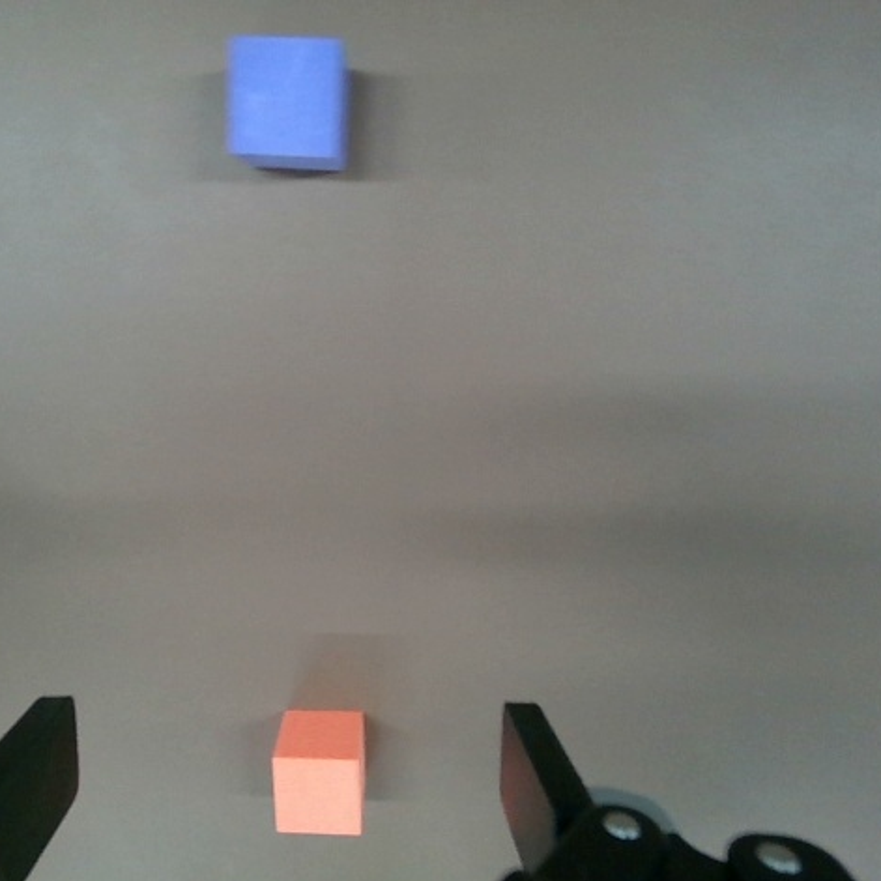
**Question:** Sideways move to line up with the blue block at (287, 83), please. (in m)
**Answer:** Estimate: 0.017 m to the left.

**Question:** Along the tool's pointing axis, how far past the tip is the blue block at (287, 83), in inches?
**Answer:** Around 9.8 in to go.

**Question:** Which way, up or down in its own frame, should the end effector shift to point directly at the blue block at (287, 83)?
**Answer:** It's up in the gripper's frame.

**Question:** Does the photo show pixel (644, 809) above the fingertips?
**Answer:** No.

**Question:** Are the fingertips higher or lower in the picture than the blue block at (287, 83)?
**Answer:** In the picture, the fingertips appear lower than the blue block at (287, 83).

